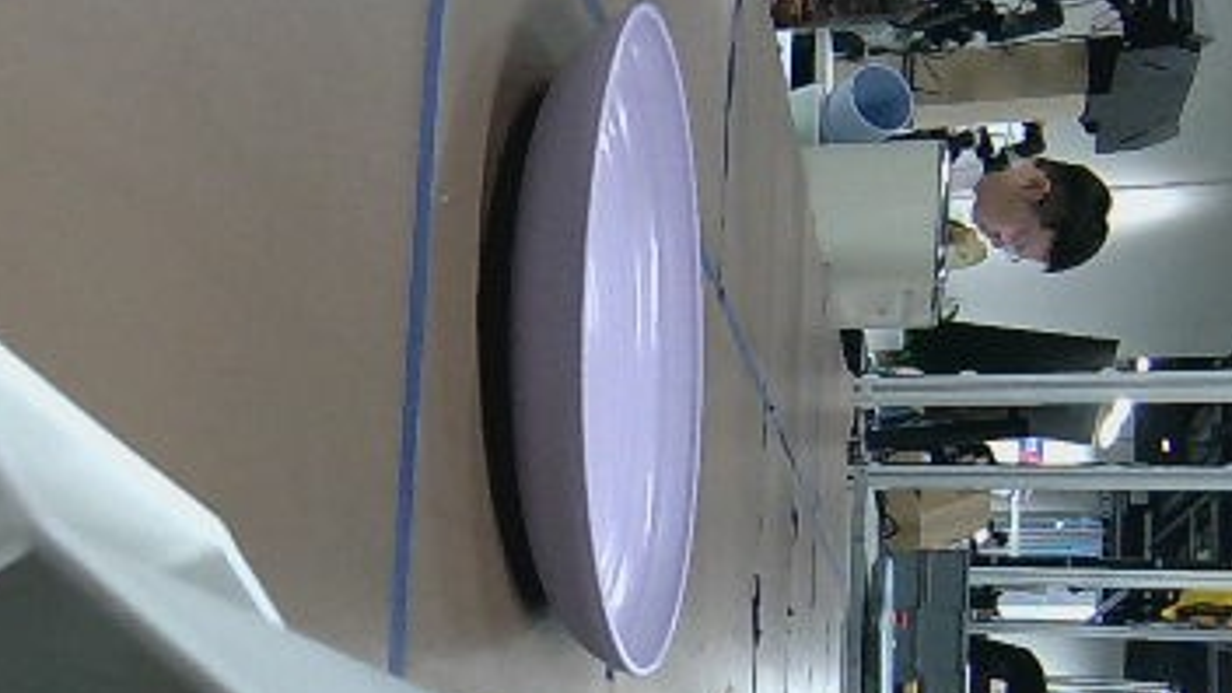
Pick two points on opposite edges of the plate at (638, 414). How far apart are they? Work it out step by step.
Real size ≈ 17.1 cm
Edge pixels: (607, 29), (607, 663)
Size in pixels = 663 − 29 = 634 px
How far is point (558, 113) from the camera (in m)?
0.419
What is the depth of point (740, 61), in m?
0.876
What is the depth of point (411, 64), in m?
0.354
